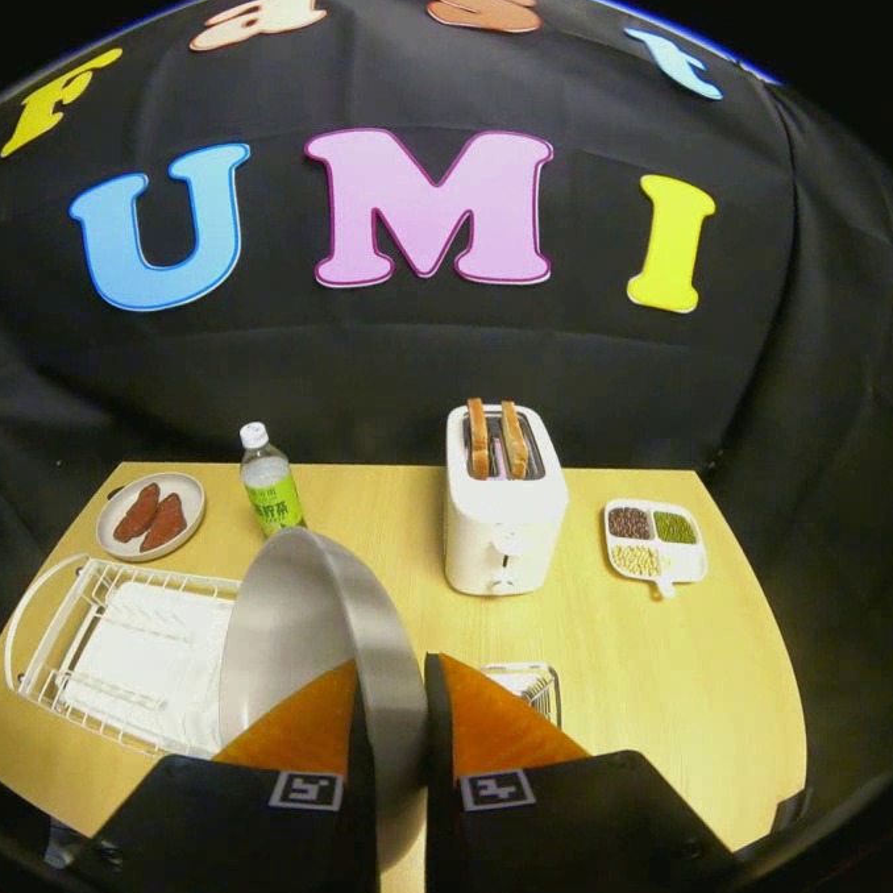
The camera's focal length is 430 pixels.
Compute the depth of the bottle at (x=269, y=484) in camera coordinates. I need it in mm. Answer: 453 mm
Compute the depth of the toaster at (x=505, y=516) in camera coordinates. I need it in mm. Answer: 391 mm
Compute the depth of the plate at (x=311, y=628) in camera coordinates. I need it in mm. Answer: 220 mm
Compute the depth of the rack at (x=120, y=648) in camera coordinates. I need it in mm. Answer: 404 mm
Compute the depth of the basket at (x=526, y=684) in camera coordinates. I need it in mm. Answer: 340 mm
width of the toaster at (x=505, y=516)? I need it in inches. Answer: 4.7 in
